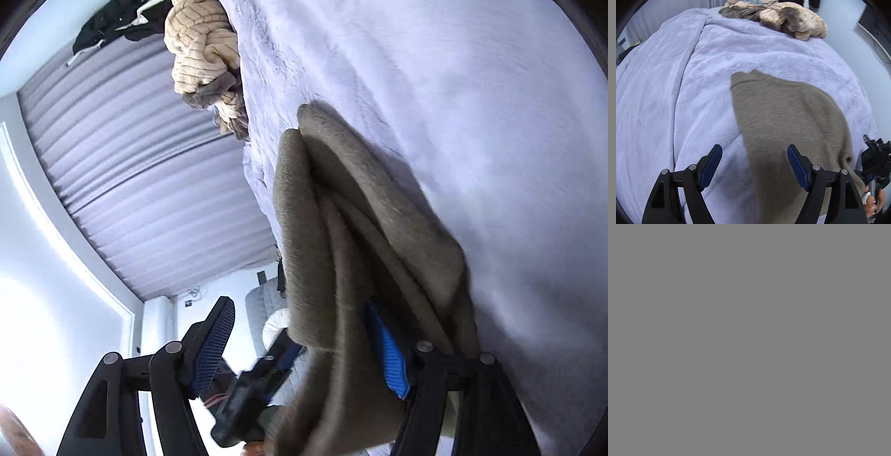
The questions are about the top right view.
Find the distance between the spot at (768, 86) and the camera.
about 214 mm
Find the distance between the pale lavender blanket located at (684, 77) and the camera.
about 225 mm
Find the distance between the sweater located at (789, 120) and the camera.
about 188 mm
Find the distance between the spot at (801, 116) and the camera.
about 194 mm
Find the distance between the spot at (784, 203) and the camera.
about 130 mm
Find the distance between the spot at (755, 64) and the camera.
about 235 mm
